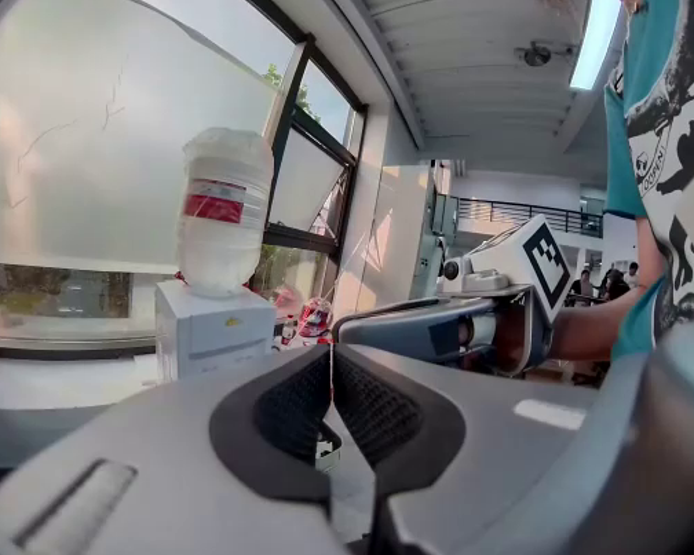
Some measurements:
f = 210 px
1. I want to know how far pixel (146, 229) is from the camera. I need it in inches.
25.4in.
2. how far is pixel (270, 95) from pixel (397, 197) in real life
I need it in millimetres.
1190mm.
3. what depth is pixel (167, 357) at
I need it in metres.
0.436m.
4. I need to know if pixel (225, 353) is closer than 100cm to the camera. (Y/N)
Y.
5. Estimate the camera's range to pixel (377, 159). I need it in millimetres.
1662mm.
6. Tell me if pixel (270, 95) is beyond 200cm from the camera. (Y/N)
N.
